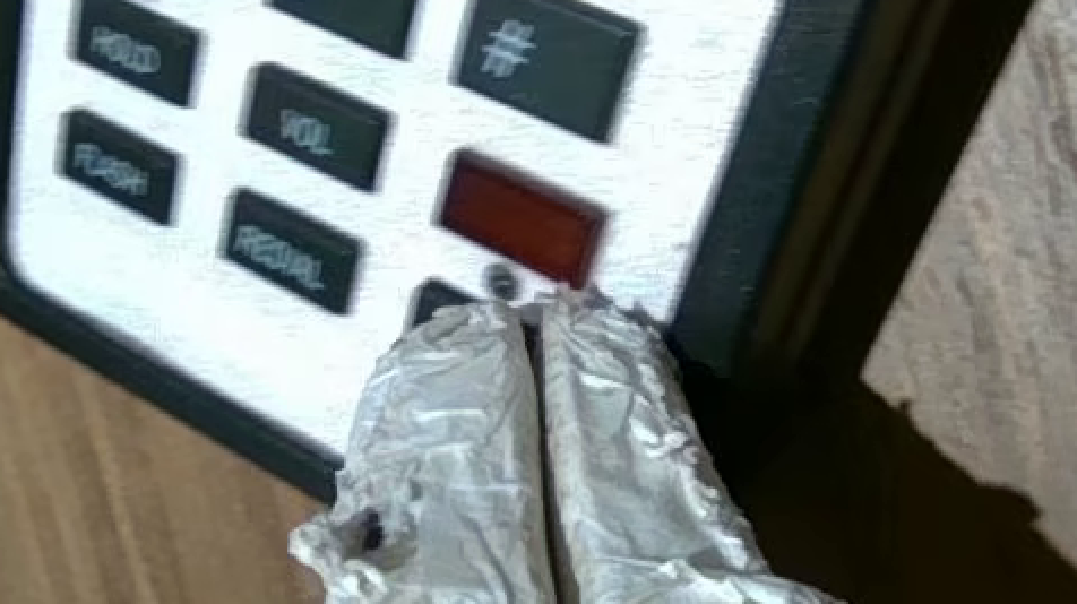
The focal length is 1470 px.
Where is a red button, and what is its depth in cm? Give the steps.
Pixel: (512, 213)
Opposite edges: (447, 185), (593, 253)
Span in pixels = √((593 − 447)² + (253 − 185)²) = 161 px
Real span ≈ 1.4 cm
Distance = focal length × real span / span in pixels = 1470 × 1.4 / 161 = 12.8 cm
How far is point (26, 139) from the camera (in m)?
0.154
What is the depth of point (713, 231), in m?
0.114
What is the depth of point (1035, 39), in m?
0.130
